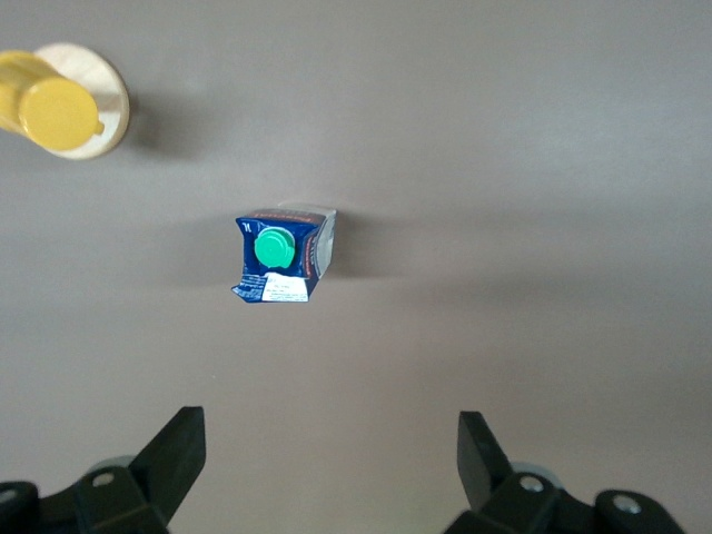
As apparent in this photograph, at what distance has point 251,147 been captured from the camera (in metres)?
0.531

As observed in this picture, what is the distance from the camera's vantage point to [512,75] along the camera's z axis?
1.681 feet

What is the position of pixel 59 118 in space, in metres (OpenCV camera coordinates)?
(-0.272, -0.139, 0.388)

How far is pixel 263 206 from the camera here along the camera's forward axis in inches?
21.49

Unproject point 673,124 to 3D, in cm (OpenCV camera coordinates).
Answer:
(38.4, -18.1, 52.3)

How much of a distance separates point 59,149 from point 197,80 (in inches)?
7.31

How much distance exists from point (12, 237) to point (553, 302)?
0.713 meters

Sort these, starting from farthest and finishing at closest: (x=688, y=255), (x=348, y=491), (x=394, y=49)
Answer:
(x=348, y=491) > (x=688, y=255) > (x=394, y=49)

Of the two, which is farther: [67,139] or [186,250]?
[186,250]

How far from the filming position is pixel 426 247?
1.823ft

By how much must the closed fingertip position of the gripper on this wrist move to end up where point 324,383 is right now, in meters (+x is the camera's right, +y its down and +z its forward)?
(-0.038, 0.092, 0.431)

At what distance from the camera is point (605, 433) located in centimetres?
60.8

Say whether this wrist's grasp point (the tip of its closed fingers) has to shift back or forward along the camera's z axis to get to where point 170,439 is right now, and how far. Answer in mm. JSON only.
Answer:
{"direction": "back", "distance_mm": 37}

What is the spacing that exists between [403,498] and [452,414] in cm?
15.3

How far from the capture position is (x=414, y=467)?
0.621 m

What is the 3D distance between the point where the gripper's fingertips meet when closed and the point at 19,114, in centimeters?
40.7

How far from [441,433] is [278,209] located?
0.382 metres

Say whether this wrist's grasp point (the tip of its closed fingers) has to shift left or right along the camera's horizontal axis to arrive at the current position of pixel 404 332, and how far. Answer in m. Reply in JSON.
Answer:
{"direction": "right", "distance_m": 0.070}

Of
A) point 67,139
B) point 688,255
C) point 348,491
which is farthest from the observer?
point 348,491

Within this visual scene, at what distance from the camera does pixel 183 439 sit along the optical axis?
133mm

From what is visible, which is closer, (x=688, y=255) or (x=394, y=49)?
(x=394, y=49)

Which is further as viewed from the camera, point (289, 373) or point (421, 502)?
point (421, 502)

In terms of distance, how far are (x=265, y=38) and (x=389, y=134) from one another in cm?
18.4

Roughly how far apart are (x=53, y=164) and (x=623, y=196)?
719mm

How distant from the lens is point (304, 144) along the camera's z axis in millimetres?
530

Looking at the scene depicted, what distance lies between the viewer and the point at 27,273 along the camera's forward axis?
0.565m

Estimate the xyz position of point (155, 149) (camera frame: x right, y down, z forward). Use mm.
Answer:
(-254, -152, 532)
